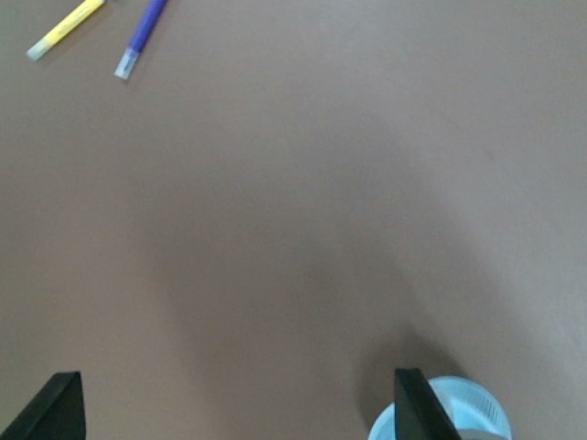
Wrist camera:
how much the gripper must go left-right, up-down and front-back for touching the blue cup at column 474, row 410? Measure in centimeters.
right: 15 / down: 12 / forward: 18
